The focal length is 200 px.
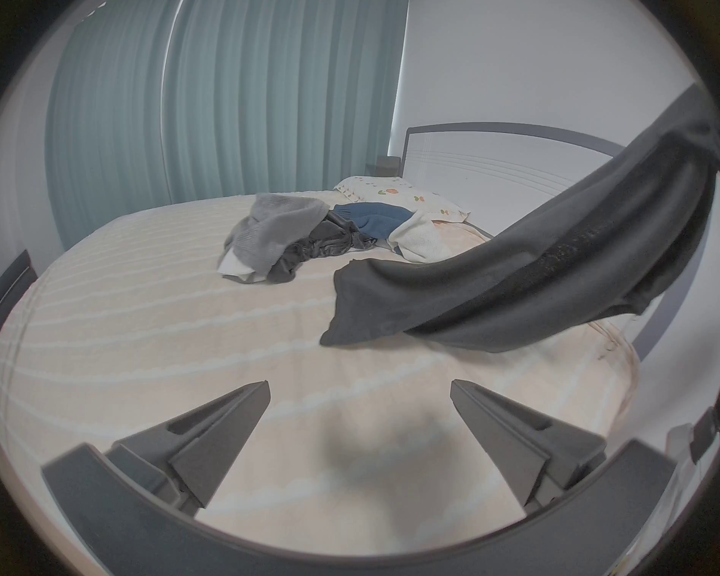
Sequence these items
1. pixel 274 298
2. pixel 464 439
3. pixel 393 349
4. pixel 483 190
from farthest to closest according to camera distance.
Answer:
pixel 483 190
pixel 274 298
pixel 393 349
pixel 464 439

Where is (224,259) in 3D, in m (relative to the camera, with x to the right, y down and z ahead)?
(-0.262, -0.054, 0.332)

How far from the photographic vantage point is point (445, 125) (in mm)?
755

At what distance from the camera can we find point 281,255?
330 millimetres

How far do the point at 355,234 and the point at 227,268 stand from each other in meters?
0.286

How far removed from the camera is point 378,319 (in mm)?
254

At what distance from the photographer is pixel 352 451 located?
0.147 metres

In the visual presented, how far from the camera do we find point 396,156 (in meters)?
1.281

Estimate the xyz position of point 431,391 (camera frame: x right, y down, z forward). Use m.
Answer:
(0.081, 0.118, 0.202)

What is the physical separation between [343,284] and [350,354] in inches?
4.78

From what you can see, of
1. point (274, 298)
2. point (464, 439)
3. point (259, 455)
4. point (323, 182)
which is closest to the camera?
point (259, 455)

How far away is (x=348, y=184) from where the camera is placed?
102.2 centimetres

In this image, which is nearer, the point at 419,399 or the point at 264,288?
the point at 419,399

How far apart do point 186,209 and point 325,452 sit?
1176 millimetres

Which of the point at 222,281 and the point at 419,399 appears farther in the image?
the point at 222,281

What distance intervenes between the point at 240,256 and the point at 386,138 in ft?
5.251

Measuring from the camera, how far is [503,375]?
0.712 feet

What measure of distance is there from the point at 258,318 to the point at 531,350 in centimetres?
43.6

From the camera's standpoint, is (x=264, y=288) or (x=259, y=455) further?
(x=264, y=288)

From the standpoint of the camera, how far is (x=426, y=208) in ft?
2.378

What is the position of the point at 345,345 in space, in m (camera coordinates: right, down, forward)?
(-0.019, 0.073, 0.248)

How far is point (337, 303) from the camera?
11.92 inches

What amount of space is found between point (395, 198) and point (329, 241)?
0.408 metres
